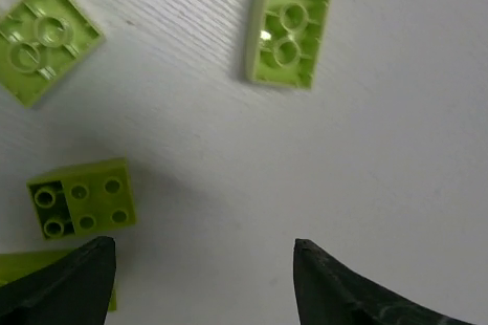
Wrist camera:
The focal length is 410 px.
<question>If columns are counted from the image's left edge, is the lime green brick at (7, 267)'s column number minus the lime green lego at (289, 14)'s positive or negative?
a. negative
b. positive</question>
<answer>a.</answer>
<question>Relative to the lime green brick at (7, 267), is the camera's pointing error a rightward one?
a. no
b. yes</question>
<answer>b.</answer>
